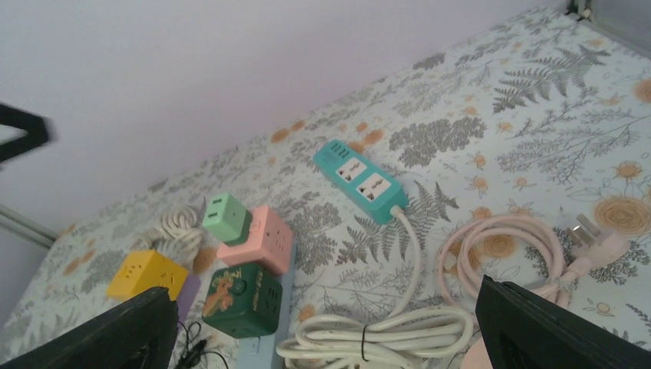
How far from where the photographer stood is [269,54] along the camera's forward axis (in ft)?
1.814

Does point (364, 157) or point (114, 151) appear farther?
point (114, 151)

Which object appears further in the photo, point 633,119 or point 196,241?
point 196,241

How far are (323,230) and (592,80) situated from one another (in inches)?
15.04

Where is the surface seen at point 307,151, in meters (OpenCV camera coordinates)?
(-0.033, -0.060, 0.561)

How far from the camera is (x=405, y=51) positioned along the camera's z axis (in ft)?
1.886

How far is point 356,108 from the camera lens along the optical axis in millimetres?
581

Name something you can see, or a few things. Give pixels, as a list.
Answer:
- coiled white cord [376,330]

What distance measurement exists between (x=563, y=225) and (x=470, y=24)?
0.397m

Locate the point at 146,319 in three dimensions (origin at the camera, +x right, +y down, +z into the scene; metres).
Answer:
(-0.045, 0.033, 0.081)

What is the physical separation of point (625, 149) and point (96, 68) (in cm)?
72.8

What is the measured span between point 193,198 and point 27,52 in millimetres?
334

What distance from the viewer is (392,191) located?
15.19 inches

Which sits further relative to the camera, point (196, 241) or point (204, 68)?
point (204, 68)

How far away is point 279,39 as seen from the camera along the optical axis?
538 mm

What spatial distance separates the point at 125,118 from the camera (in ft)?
1.993

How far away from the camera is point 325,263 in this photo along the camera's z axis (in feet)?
1.312

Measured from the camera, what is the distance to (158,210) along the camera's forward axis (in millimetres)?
650
